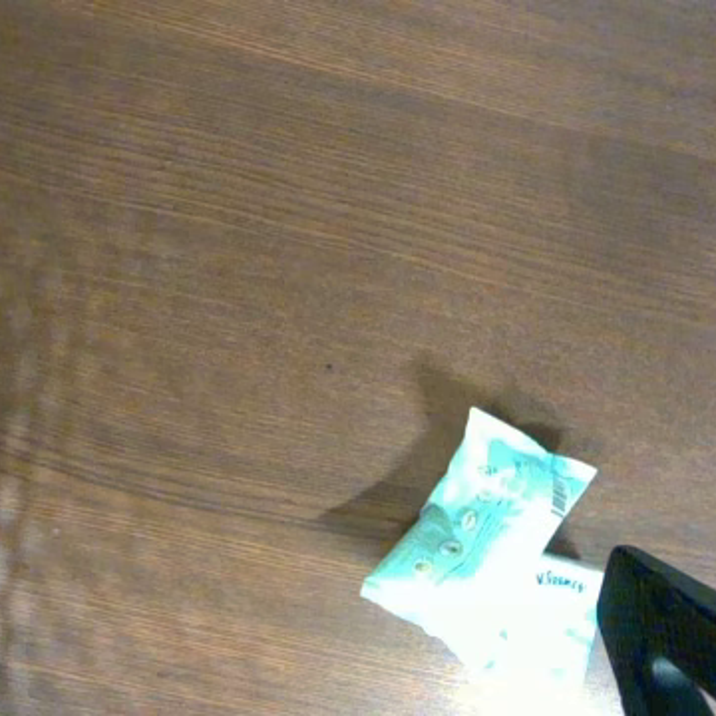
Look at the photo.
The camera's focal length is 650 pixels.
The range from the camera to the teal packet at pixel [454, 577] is 336 mm.
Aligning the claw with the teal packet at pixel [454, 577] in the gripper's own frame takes 88 mm to the right and 178 mm down.
